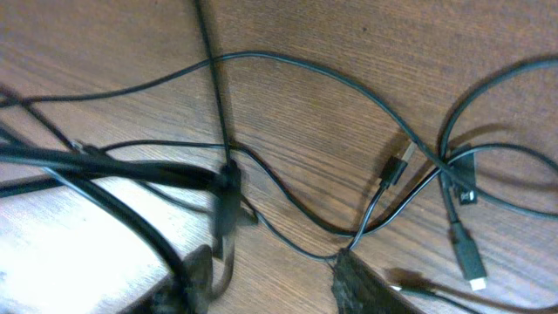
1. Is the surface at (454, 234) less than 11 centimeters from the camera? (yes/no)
No.
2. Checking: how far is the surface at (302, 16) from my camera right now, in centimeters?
20.2 centimeters.
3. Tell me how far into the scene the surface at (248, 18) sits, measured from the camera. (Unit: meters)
0.217 meters.
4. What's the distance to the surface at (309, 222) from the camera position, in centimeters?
20.7 centimeters.
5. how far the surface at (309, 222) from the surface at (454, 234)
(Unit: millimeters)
92 millimeters.
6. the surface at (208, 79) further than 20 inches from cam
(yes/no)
No.
